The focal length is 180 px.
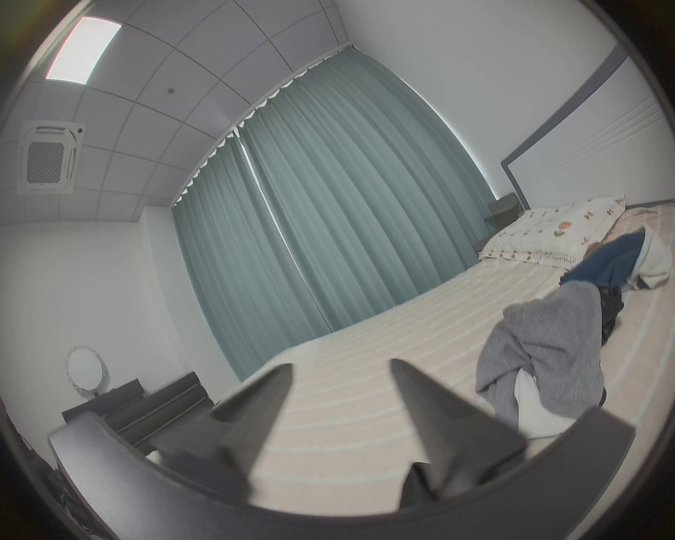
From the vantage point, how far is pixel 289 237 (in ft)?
5.142

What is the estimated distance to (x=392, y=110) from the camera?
3.953ft

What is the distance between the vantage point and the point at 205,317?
206.0 centimetres

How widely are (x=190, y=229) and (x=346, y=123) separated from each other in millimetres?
2309

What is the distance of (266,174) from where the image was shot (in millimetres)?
1587

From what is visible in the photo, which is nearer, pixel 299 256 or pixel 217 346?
pixel 299 256

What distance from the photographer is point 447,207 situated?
47.43 inches

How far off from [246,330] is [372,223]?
5.557 feet

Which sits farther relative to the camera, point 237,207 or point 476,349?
point 237,207

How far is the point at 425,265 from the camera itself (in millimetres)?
1272

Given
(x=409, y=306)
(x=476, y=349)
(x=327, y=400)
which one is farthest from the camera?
(x=409, y=306)

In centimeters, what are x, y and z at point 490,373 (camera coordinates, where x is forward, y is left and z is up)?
(21.5, -25.1, -16.8)

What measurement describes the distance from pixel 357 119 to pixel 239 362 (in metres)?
2.878

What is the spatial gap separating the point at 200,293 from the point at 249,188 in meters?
1.488

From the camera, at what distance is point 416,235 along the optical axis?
1.272 meters

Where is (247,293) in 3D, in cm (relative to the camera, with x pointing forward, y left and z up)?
(177.1, 92.5, -24.2)

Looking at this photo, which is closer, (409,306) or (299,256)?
(409,306)

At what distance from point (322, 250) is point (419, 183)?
0.929 metres

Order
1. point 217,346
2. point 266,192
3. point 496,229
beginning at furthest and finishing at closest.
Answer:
point 217,346 → point 266,192 → point 496,229

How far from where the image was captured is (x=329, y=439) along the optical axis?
30.6 centimetres

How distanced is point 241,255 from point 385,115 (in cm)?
189.7

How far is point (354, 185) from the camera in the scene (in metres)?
1.363

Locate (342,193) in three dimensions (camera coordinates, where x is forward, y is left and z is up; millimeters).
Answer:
(1397, -47, 619)
